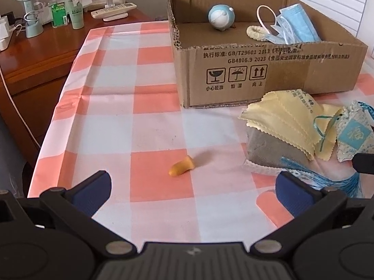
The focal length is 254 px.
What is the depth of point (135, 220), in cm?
18.5
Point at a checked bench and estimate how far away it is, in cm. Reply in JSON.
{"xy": [115, 103], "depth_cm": 29.0}
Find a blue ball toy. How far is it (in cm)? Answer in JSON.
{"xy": [221, 17], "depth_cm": 40.4}
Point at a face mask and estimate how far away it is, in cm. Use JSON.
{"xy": [297, 28], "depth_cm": 33.1}
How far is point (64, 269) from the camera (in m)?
0.045
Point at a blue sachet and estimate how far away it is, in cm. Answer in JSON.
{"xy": [355, 137], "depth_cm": 21.9}
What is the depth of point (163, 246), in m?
0.058
